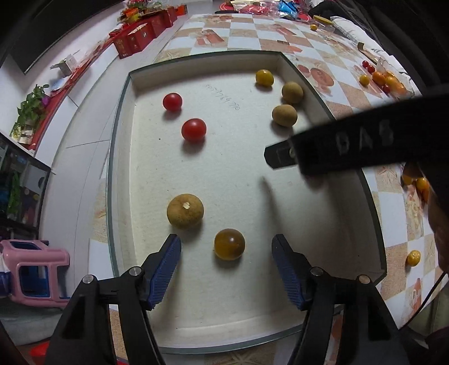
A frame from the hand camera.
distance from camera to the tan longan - 0.114 m
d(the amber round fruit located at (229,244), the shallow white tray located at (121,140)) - 0.138 m
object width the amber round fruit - 0.022 m
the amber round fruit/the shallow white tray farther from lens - The shallow white tray
